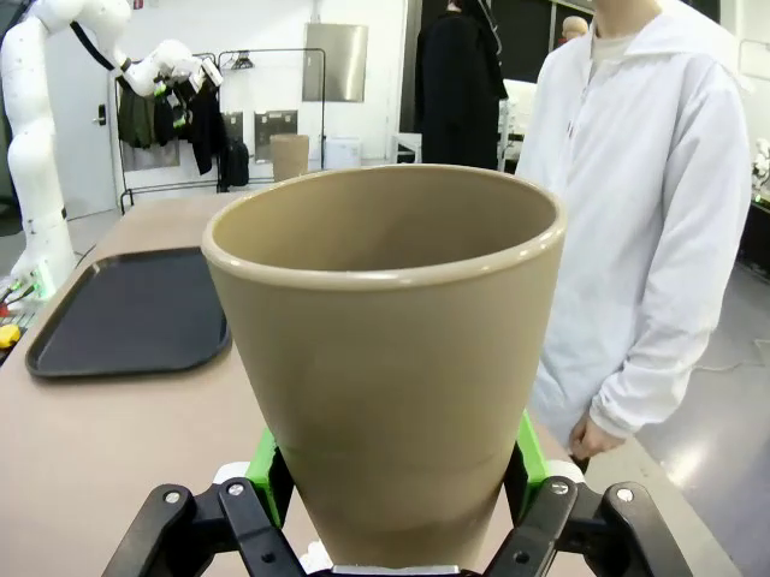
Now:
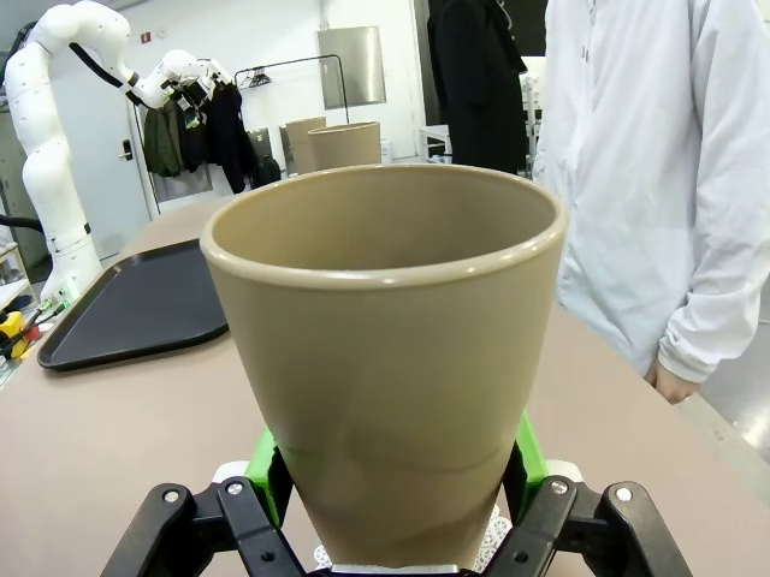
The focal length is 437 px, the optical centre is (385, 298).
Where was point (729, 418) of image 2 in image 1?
[657, 458]
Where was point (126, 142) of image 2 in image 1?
[102, 107]
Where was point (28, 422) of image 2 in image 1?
[22, 430]
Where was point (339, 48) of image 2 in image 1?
[326, 43]
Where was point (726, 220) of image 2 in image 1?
[669, 308]
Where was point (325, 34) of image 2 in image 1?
[314, 27]
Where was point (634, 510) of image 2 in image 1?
on the gripper
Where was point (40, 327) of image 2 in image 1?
[9, 306]
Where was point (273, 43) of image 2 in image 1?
[262, 28]
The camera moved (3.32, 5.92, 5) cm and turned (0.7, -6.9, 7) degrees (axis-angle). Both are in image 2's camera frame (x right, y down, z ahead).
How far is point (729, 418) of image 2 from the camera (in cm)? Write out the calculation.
Same point in image 1: (657, 458)
Lens distortion: too large to triangulate
Estimated depth ≈ 126.0 cm
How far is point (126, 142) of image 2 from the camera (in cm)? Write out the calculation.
Same point in image 1: (102, 107)
Lens distortion: too large to triangulate
Estimated depth ≈ 353.0 cm
